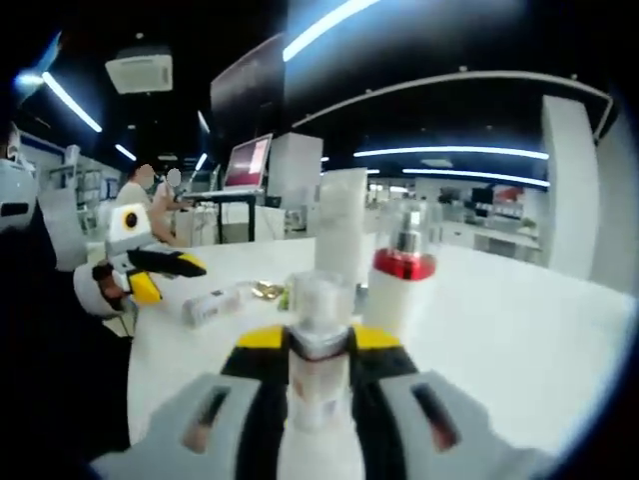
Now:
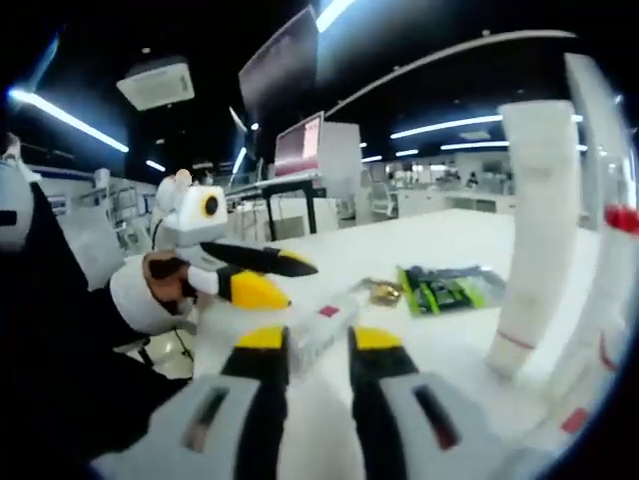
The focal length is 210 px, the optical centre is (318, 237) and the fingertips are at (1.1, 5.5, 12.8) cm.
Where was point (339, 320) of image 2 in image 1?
[221, 299]
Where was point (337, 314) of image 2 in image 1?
[221, 296]
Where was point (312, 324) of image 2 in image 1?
[202, 299]
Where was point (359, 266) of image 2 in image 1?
[263, 271]
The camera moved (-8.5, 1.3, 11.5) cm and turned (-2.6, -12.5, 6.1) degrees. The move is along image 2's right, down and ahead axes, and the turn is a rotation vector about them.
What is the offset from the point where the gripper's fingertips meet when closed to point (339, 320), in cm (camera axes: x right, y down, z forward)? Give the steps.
Match in image 1: (221, 299)
Lens distortion: too large to triangulate
Estimated depth ≈ 17.0 cm
Right of the camera ≈ 1.8 cm
Down from the camera ≈ 7.2 cm
From the fingertips = (right, down, depth) − fingertips = (1.8, 7.2, 17.0) − (1.1, 5.5, 12.8) = (0.7, 1.7, 4.2) cm
Between the fingers? no
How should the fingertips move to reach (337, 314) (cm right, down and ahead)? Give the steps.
Match in image 1: (221, 296)
Lens distortion: too large to triangulate
Estimated depth ≈ 17.8 cm
Right of the camera ≈ 1.7 cm
Down from the camera ≈ 6.9 cm
From the fingertips = (right, down, depth) − fingertips = (1.7, 6.9, 17.8) − (1.1, 5.5, 12.8) = (0.6, 1.4, 5.0) cm
Between the fingers? no
